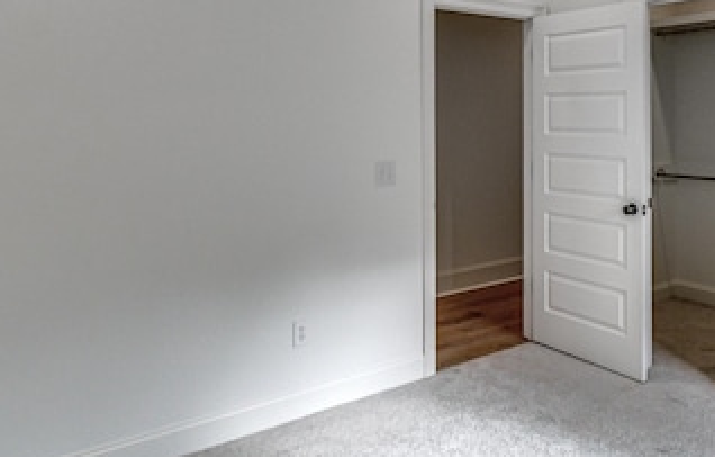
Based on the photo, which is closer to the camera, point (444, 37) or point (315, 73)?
point (315, 73)

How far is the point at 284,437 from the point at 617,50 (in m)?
2.50

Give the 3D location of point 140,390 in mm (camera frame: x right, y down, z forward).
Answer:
(-850, 634, 2935)

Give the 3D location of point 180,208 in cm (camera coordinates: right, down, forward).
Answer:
(-72, -10, 292)

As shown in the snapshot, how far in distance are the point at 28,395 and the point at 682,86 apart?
453 cm

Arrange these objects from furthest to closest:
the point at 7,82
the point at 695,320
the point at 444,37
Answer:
the point at 444,37 → the point at 695,320 → the point at 7,82

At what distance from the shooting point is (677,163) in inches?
193

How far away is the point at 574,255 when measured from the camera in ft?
12.4

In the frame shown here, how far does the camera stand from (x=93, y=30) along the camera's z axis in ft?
8.73

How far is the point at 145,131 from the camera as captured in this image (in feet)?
9.21

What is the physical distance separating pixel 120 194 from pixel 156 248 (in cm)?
26

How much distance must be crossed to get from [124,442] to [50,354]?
0.47m

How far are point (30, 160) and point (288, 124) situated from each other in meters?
1.03

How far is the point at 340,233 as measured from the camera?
3.33m

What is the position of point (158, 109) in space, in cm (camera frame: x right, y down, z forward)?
(-79, -50, 282)

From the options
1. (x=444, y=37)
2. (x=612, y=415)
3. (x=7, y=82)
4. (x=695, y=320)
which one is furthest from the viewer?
(x=444, y=37)

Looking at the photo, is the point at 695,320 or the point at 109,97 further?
the point at 695,320

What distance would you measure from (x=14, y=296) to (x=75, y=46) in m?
0.94

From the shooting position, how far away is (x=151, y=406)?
2.97 m

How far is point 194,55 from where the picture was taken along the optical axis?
2.86 m

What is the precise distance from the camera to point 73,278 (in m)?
2.75

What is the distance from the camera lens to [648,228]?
3.36 metres
